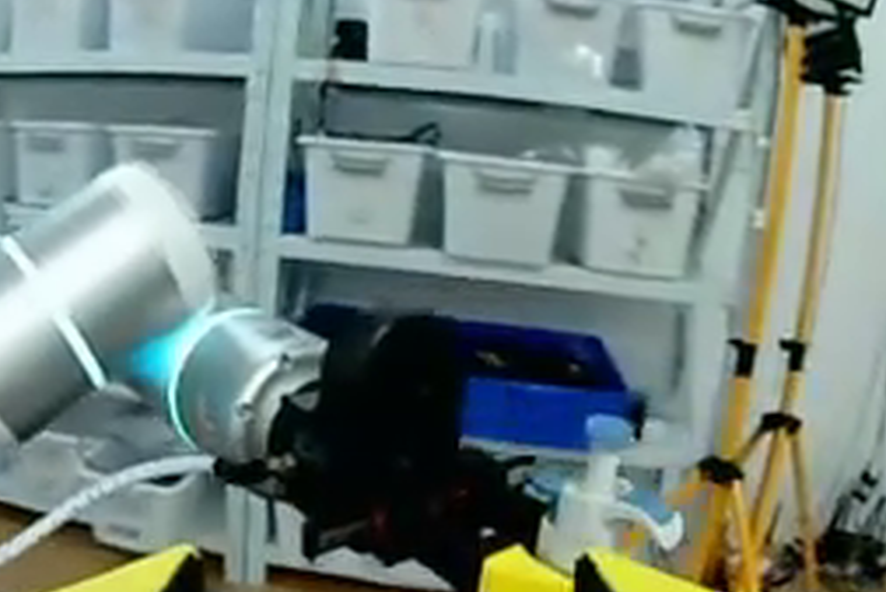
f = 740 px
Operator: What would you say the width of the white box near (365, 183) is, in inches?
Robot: 9.6 in
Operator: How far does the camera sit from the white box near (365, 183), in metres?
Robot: 1.638 m
